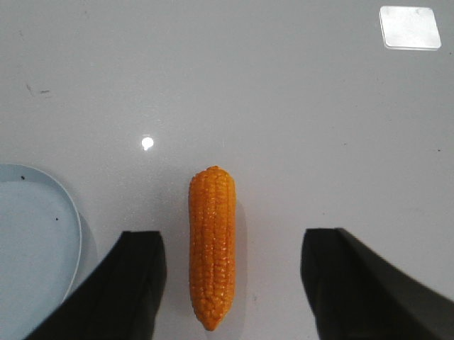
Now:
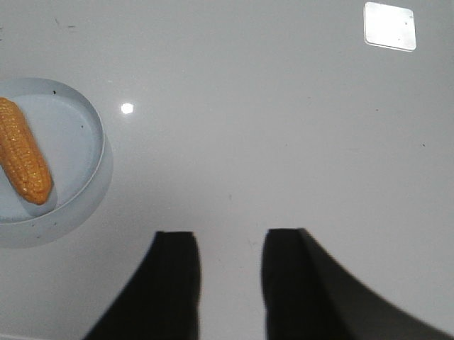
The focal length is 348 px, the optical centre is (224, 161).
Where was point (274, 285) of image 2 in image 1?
on the gripper
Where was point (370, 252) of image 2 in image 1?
out of view
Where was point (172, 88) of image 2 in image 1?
[168, 154]
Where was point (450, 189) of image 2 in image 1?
out of view
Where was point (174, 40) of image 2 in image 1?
[167, 91]
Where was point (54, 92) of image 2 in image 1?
[22, 178]
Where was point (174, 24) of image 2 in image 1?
[166, 72]
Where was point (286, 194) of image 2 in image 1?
hidden
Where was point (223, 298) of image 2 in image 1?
out of view
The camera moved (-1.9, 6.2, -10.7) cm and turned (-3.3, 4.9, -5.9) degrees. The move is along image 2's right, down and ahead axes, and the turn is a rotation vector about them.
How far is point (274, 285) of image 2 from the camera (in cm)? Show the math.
In image 1: it moves with the camera, so can't triangulate
Depth by eye: about 9.5 cm
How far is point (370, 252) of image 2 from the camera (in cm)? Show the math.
In image 1: out of view, so can't triangulate
Depth by eye: about 41.7 cm
